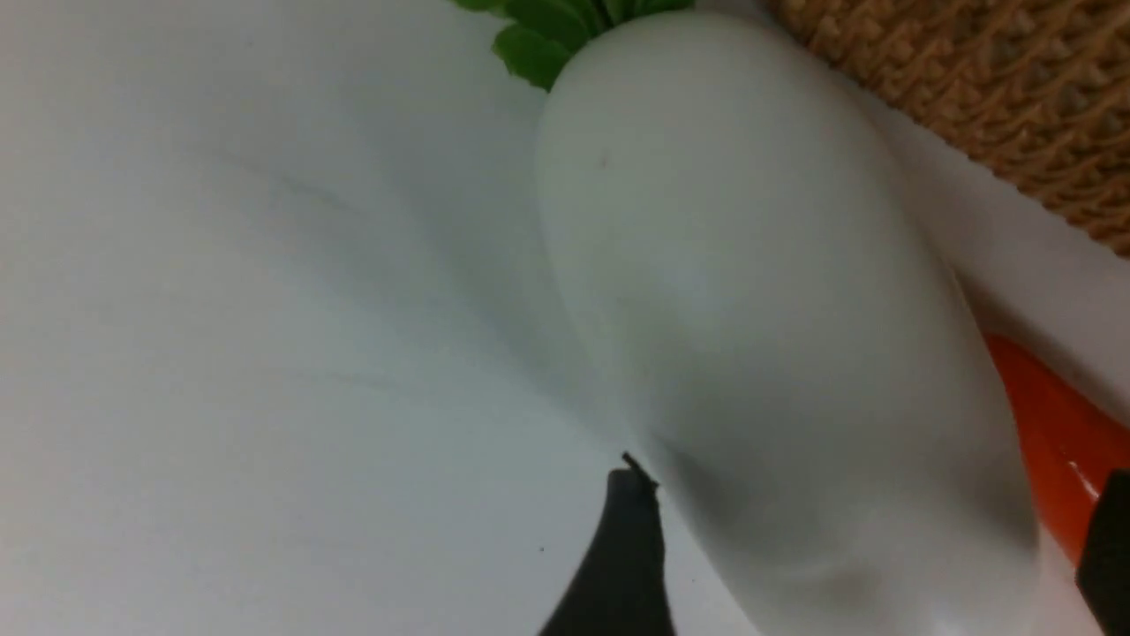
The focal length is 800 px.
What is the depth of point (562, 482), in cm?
15.5
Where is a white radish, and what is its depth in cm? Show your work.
Location: (751, 265)
Endpoints: (621, 416), (953, 273)
Size in the image = √((953 − 621)² + (416 − 273)²) = 361 px
True size ≈ 5.7 cm
Depth = focal length × true size ÷ size in the image = 800 × 5.7 ÷ 361 = 12.6 cm
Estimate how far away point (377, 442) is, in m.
0.147
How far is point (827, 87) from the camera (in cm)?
13.0
